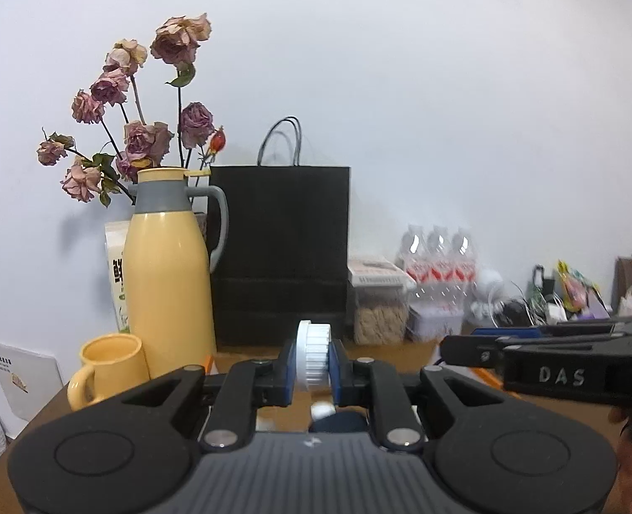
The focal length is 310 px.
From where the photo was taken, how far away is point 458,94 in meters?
0.631

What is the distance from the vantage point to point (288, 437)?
0.192 feet

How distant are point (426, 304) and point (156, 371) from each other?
1.726 feet

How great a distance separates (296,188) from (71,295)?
0.654 meters

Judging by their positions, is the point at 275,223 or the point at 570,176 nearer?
the point at 275,223

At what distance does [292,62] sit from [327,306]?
1.721 feet

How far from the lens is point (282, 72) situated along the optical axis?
0.594 m

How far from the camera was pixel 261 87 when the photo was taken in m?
0.597

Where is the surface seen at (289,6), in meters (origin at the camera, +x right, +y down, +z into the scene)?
(-0.060, -0.595, 0.564)

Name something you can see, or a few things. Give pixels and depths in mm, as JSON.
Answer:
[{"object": "mug", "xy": [107, 369], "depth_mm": 308}, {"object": "thermos jug", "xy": [168, 280], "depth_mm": 392}, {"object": "paper bag", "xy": [280, 254], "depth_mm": 552}, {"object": "lidded food container", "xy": [378, 303], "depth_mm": 561}]

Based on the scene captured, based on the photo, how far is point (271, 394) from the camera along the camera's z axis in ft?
0.304

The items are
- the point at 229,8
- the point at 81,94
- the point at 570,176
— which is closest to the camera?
the point at 81,94

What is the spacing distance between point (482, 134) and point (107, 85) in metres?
0.786

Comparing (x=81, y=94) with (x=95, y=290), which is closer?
(x=81, y=94)

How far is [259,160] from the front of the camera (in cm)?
61.9

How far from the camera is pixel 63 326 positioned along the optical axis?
642 millimetres

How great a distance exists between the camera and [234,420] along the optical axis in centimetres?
6.5

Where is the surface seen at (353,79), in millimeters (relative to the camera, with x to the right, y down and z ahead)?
(83, -393, 609)
